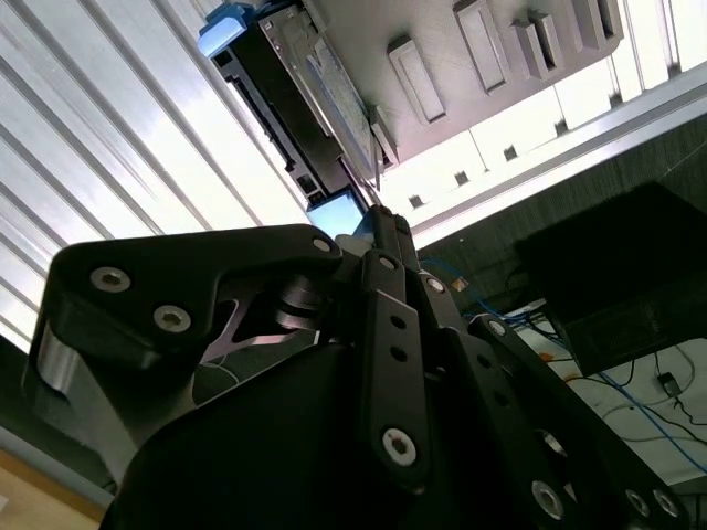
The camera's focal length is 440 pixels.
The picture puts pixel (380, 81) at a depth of 29.2 cm.
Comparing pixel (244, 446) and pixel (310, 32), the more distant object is pixel (310, 32).
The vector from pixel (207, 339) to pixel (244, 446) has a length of 2.1 cm.
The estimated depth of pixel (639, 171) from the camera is 119.1 cm.
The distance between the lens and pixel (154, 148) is 32.8 cm.
